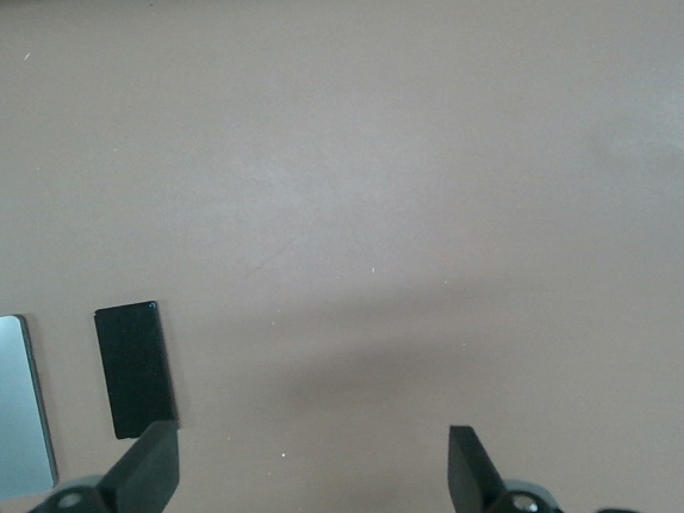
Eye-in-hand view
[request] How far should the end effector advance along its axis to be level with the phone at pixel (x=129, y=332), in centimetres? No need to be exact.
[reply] ~37 centimetres
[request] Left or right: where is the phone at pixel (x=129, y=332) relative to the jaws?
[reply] left
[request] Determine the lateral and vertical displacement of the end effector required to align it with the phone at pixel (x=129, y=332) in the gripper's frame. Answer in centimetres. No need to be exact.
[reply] 24 centimetres to the left; 6 centimetres down
